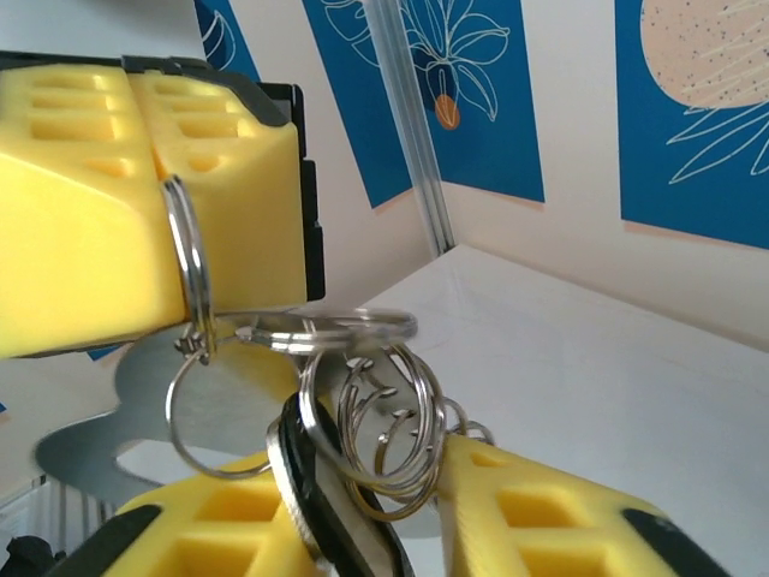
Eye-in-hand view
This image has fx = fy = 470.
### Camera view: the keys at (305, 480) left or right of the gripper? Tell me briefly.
With the gripper as reference, the keys at (305, 480) sits to the left.

